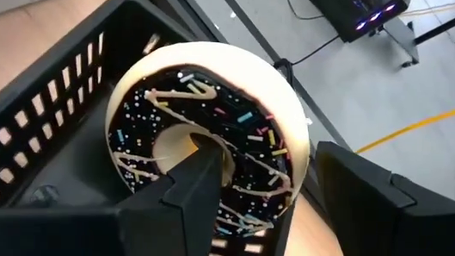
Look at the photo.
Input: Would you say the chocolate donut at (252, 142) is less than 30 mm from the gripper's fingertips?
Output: yes
